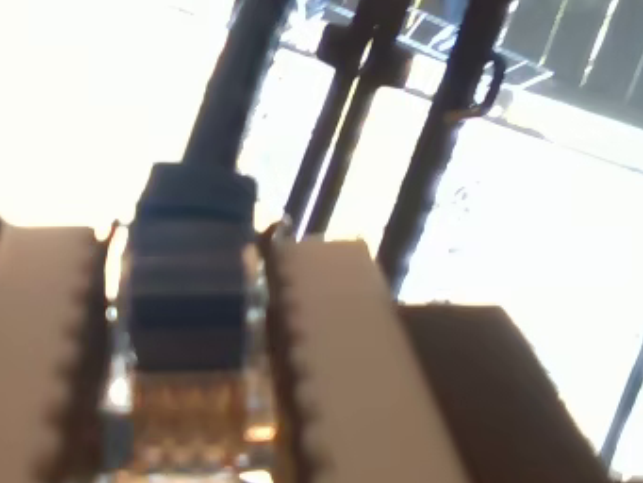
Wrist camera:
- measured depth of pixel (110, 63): 268 cm
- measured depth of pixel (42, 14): 262 cm
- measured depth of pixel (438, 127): 236 cm
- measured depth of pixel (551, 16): 322 cm
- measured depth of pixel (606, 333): 323 cm
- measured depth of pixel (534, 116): 326 cm
